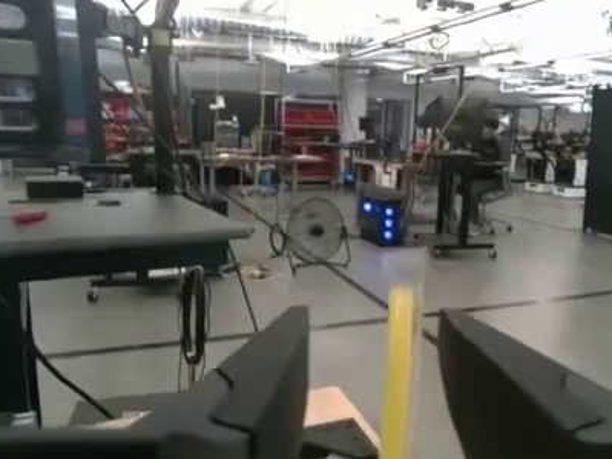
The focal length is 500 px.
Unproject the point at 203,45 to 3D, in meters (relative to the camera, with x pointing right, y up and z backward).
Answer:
(-1.040, 1.870, -5.177)

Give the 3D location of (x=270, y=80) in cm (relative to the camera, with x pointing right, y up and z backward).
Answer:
(-36.4, 155.6, -530.7)

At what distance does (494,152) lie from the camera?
4669mm

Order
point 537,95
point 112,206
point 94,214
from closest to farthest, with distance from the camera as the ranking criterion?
point 94,214, point 112,206, point 537,95

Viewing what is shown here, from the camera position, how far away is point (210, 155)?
17.111 ft

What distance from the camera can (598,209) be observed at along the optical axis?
5340mm

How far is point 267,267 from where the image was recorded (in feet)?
13.485

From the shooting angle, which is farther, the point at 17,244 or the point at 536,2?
the point at 536,2

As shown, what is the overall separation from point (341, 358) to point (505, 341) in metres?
2.572

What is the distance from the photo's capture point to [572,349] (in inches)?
104.43

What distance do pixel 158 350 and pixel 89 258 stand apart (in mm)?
2005

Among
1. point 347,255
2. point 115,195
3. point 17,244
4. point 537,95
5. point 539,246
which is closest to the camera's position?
point 17,244

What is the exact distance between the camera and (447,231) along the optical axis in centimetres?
493.8

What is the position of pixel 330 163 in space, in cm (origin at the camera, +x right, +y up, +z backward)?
(27.3, 71.8, -550.9)

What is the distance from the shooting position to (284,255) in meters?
4.426

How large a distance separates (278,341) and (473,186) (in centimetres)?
489.6

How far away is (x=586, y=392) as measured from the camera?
0.067 meters

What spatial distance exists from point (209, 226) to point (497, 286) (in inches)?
130.54

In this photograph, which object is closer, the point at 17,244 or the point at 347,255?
the point at 17,244

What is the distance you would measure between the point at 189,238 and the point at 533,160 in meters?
5.502

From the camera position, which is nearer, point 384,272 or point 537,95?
point 384,272

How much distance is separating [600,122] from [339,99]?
110.28 inches

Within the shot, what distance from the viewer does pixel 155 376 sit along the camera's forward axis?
2.320 metres
